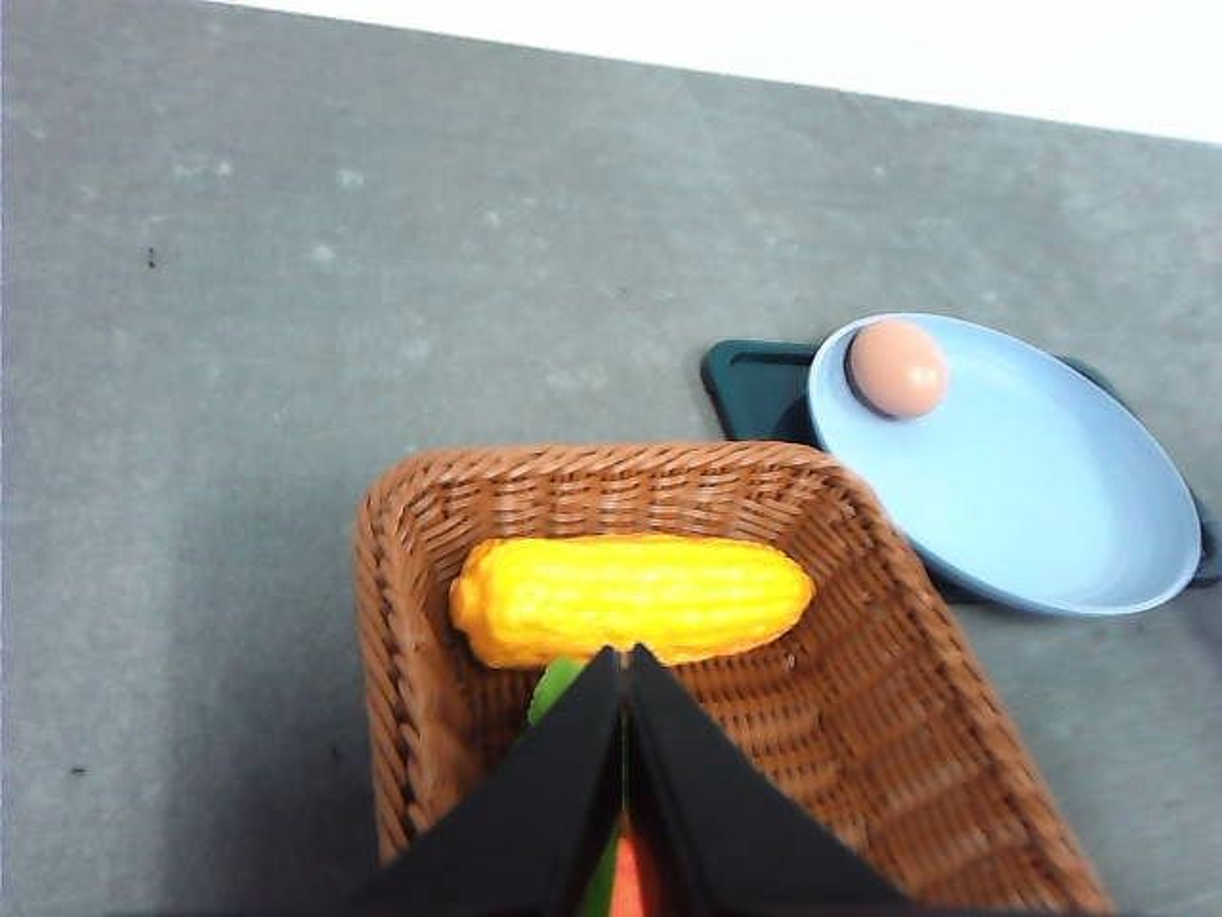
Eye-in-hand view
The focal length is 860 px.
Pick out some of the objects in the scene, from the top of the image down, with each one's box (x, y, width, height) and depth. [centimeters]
1. light blue plate: [808, 313, 393, 302], 47.4 cm
2. orange egg: [848, 319, 101, 99], 45.7 cm
3. dark green tray: [701, 340, 521, 262], 47.1 cm
4. brown woven basket: [355, 443, 754, 468], 31.5 cm
5. yellow toy corn: [451, 535, 364, 134], 27.6 cm

